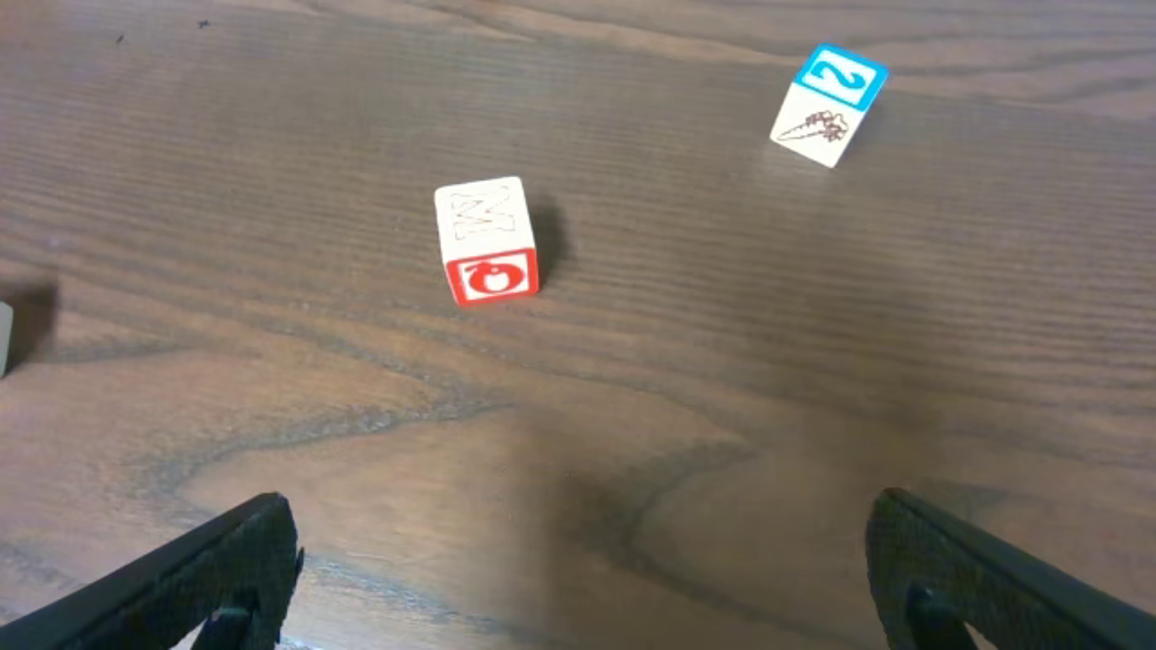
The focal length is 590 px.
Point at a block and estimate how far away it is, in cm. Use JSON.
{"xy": [840, 80], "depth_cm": 22.3}
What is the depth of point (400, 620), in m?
0.165
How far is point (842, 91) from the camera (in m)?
0.221
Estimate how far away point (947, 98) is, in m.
0.262
